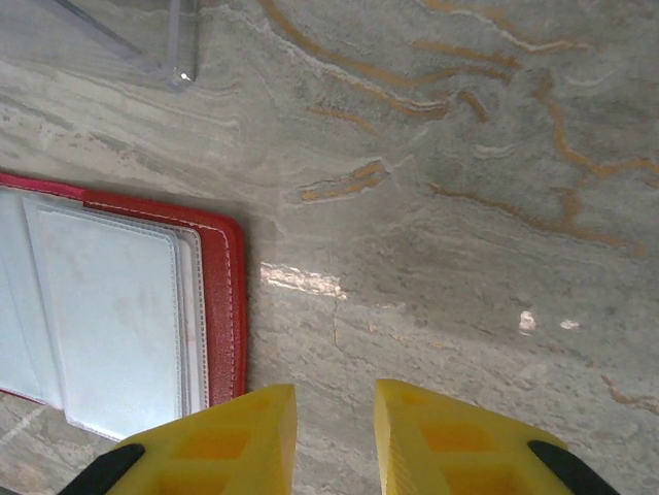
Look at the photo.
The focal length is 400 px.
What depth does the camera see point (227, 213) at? The camera is 11.8 centimeters from point (227, 213).
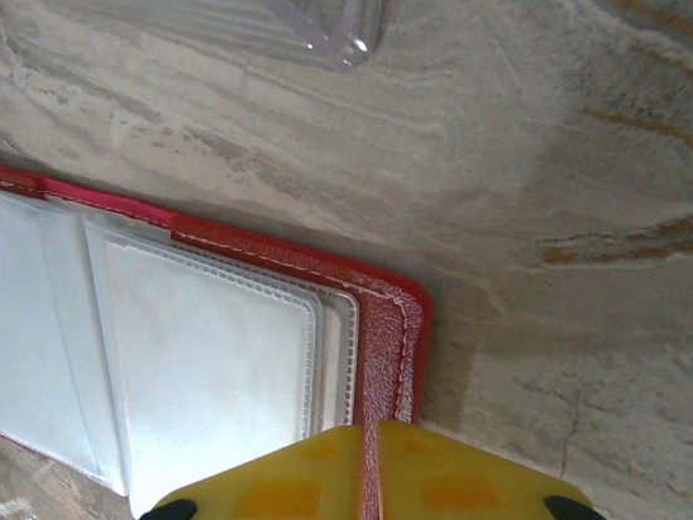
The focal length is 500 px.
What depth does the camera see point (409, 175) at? The camera is 8.2 centimeters from point (409, 175).
